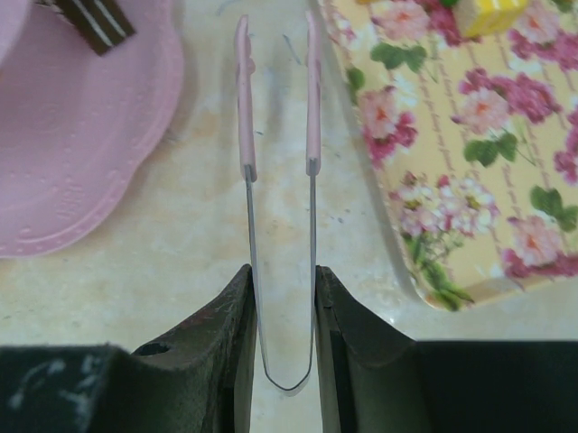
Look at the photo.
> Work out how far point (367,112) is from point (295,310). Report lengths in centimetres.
13.5 centimetres.
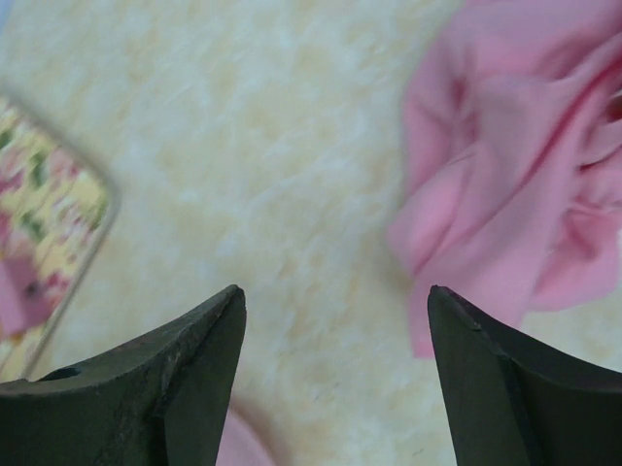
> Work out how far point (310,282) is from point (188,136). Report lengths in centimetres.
16.6 centimetres.
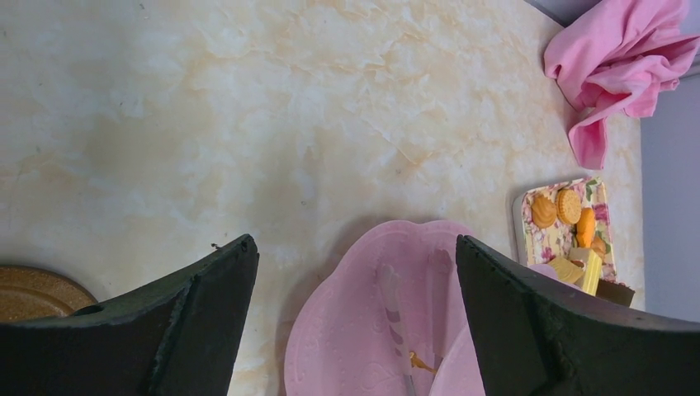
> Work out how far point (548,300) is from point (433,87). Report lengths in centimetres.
32.2 centimetres.
